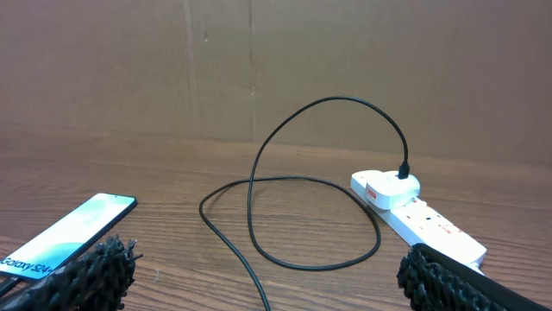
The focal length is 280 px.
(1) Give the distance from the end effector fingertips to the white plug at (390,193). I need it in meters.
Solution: Close to 0.316 meters.
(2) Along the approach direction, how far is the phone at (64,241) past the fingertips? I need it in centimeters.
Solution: Roughly 19.9 centimeters ahead of the tips.
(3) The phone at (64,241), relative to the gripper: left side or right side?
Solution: Looks like left.
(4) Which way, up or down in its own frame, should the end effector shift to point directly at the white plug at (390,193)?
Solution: It's down.
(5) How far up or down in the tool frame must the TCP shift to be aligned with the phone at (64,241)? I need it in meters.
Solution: Go 0.174 meters down.
